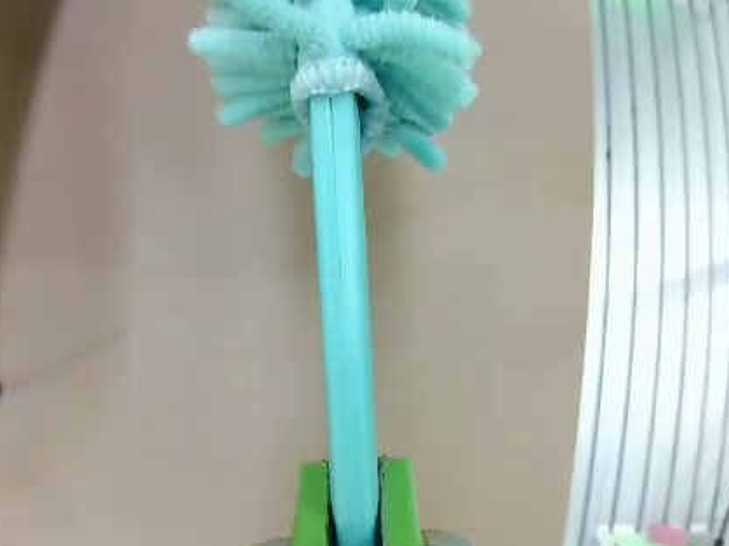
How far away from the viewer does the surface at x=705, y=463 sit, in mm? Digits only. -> 537
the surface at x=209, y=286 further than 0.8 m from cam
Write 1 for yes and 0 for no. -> 0
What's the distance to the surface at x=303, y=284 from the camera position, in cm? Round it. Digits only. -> 40
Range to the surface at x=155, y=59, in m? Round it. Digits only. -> 0.42
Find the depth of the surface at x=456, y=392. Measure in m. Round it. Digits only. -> 0.40
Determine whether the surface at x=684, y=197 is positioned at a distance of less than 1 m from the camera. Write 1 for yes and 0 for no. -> 1
